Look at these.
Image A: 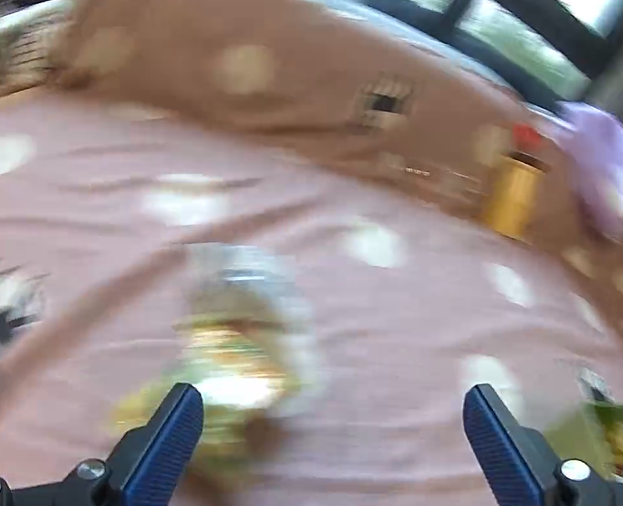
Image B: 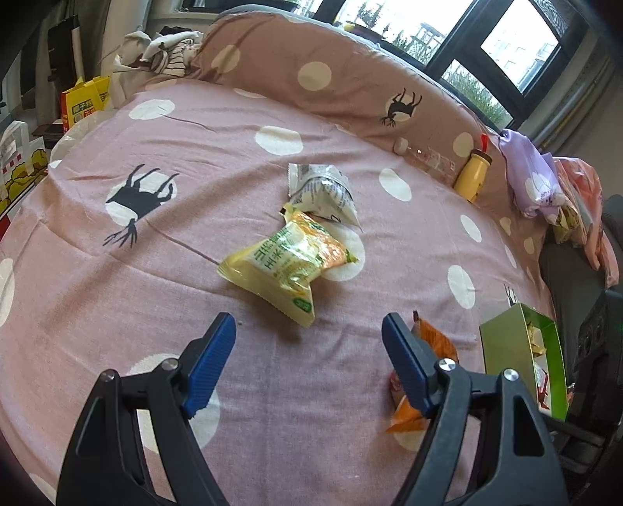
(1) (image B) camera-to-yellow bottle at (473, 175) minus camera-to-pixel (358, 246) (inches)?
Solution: That's about 9.0 inches.
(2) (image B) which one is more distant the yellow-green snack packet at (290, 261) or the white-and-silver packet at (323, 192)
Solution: The white-and-silver packet is farther.
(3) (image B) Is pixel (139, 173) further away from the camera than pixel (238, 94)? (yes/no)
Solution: No.
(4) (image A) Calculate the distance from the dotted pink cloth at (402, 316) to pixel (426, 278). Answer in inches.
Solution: Estimated: 3.0 inches.
